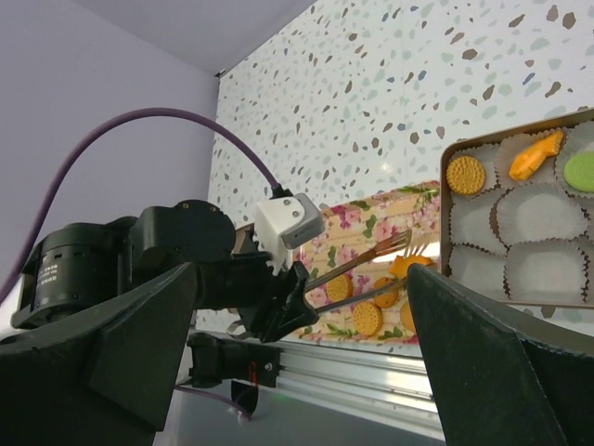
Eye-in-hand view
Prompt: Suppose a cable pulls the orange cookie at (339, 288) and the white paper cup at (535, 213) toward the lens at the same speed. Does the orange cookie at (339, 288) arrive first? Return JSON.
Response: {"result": "no"}

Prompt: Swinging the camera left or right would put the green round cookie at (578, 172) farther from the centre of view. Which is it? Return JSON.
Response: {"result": "left"}

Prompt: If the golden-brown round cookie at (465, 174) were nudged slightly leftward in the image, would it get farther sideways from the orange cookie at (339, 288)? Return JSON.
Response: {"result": "no"}

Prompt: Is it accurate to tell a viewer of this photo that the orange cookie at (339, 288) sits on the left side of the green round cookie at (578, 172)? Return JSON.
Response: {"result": "yes"}

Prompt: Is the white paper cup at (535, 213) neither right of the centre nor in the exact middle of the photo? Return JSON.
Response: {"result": "no"}

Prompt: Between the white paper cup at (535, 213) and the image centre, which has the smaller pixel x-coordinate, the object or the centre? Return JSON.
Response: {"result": "the centre"}

